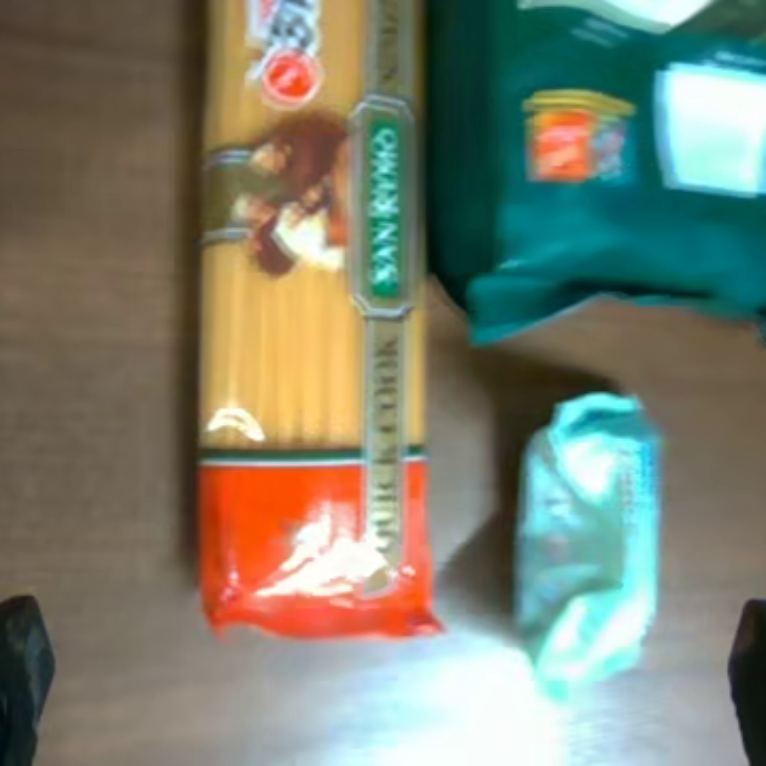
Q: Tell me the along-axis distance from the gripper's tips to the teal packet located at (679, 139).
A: 20.1 centimetres.
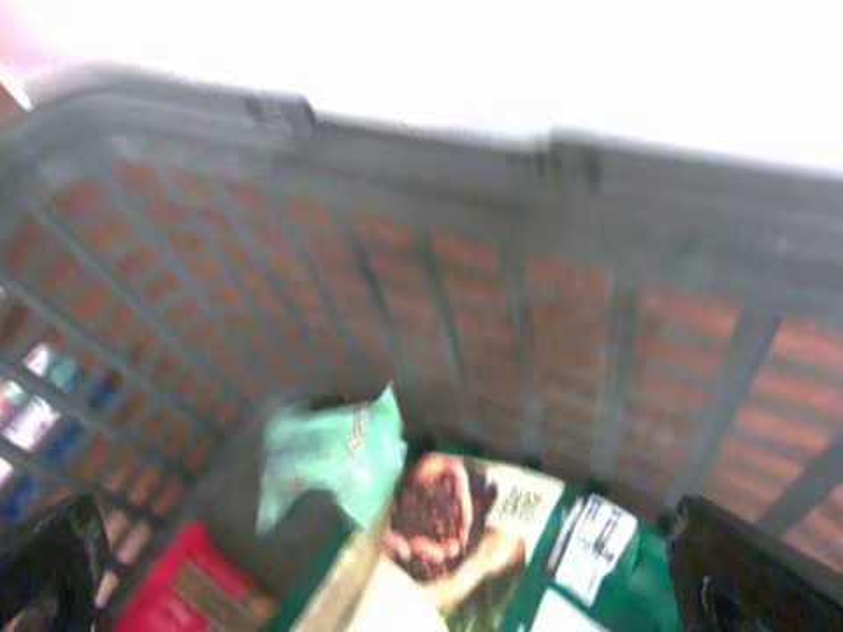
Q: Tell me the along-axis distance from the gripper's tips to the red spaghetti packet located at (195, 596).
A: 17.4 centimetres.
